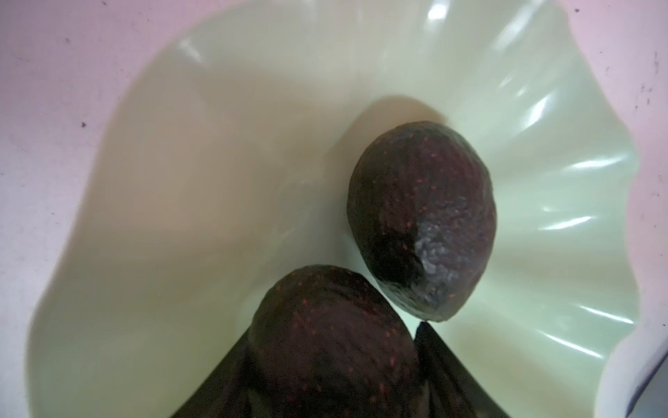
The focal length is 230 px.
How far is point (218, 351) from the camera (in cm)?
12.3
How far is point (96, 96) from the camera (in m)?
0.097
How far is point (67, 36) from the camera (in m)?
0.092
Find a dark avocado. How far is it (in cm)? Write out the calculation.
Pixel: (414, 267)
Endpoints: (361, 253), (492, 188)
Apparent size = sqrt((492 - 361)^2 + (253 - 188)^2) = 146 px
Real size: about 6.3 cm
Depth = focal length * real size / apparent size = 230 * 6.3 / 146 = 9.9 cm
